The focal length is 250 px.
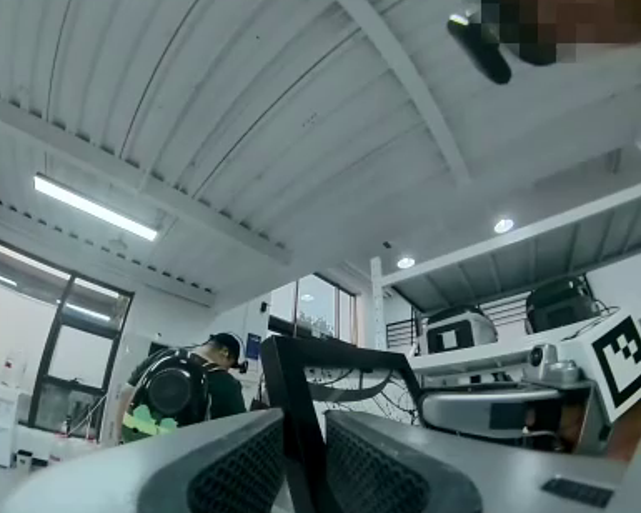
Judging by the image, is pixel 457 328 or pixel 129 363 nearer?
pixel 457 328

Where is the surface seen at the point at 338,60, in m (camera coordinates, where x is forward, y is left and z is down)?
(1.323, -0.122, -1.157)

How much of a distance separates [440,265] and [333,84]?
1.248 m

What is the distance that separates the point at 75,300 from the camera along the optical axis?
8.582 feet

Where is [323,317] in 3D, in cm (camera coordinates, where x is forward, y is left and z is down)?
(670.8, -10.3, 165.1)

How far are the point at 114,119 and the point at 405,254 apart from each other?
6.228 m

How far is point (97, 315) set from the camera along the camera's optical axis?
9.135 ft

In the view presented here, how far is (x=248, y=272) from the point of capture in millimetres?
3415

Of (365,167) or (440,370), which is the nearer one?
(440,370)

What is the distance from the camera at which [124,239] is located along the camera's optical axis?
2748 millimetres

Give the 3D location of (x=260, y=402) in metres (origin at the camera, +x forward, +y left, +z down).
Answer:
(3.894, 1.039, 2.562)

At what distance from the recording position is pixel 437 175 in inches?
78.45

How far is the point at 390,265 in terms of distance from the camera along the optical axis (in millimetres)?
6934

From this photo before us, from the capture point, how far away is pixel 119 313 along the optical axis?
9.947ft

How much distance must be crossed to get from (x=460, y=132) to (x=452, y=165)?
0.907 feet

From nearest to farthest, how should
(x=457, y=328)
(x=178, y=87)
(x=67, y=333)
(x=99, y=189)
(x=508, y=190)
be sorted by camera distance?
(x=457, y=328) < (x=178, y=87) < (x=508, y=190) < (x=99, y=189) < (x=67, y=333)

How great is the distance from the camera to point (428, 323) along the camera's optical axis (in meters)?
1.241

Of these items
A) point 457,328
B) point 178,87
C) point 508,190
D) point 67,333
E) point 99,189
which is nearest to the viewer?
point 457,328

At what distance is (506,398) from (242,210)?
2.481m

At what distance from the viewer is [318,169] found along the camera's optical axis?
78.93 inches

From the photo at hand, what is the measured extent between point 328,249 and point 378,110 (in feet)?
4.653

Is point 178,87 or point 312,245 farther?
point 312,245

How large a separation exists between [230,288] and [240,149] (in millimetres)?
2488
